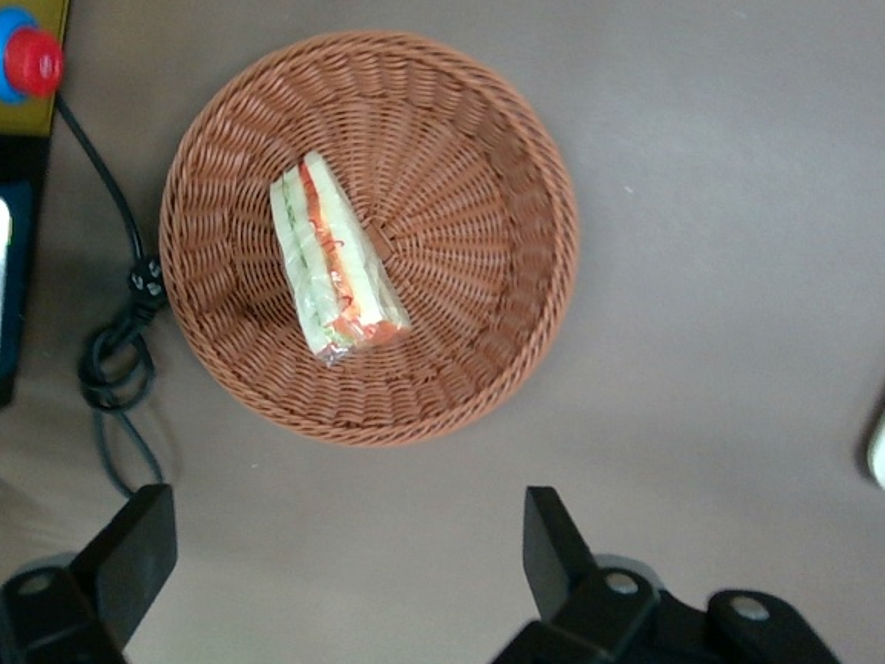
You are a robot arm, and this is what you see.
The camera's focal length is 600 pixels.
- Lit by the same flash from equal distance, which of the sandwich or the round reddish-brown basket at (502, 158) would block more of the light?
= the round reddish-brown basket
- If one were laid flat on top of the other, which could completely hide the other from above, the round reddish-brown basket at (502, 158) or the sandwich?
= the round reddish-brown basket
